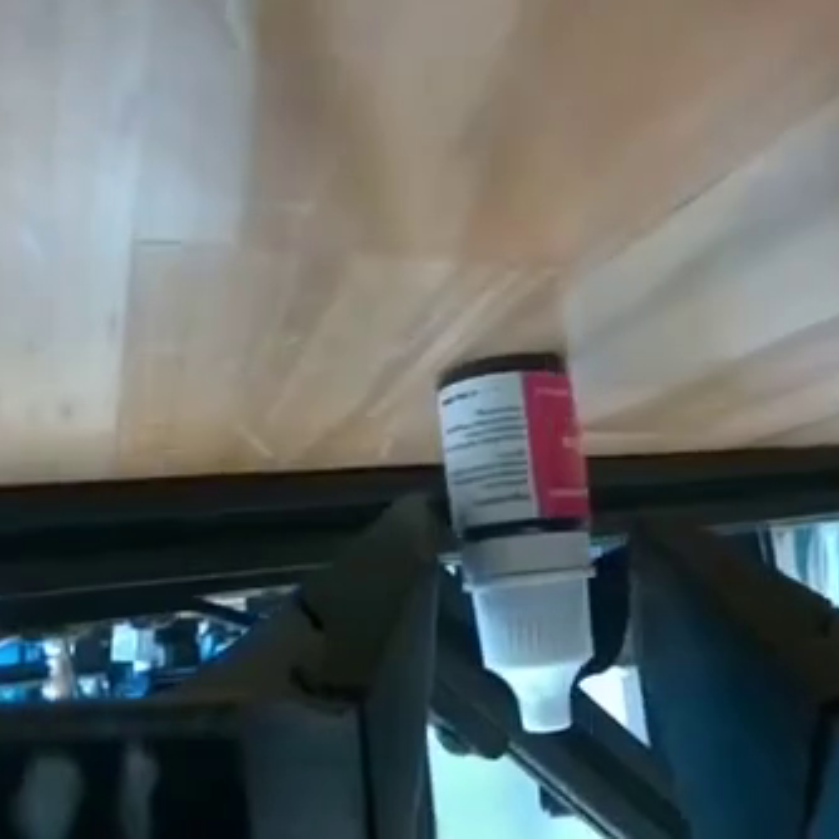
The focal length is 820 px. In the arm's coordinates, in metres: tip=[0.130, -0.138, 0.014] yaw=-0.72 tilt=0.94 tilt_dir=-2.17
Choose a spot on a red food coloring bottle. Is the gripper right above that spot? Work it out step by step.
Red food coloring bottle: at (513, 460)
Going straight down, the gripper lands at: (543, 537)
Offset right in the picture ≈ -0.002 m
Offset up in the picture ≈ 0.006 m
Picture right, in the arm's axes = (cos(yaw), sin(yaw)) = (cos(-0.72), sin(-0.72)) = (0.752, -0.659)
Picture up, in the arm's axes = (-sin(yaw), cos(yaw)) = (0.659, 0.752)
Move = offset right × picture right + offset up × picture up = -0.002 × (0.752, -0.659) + 0.006 × (0.659, 0.752) = (0.002, 0.006) m
Target = tip + move = (0.130, -0.138) + (0.002, 0.006) = (0.132, -0.132) m
Length of the move = √(0.002² + 0.006²) = 0.006 m
Lined up (within 0.02 m)? 0.006 < 0.02, so yes
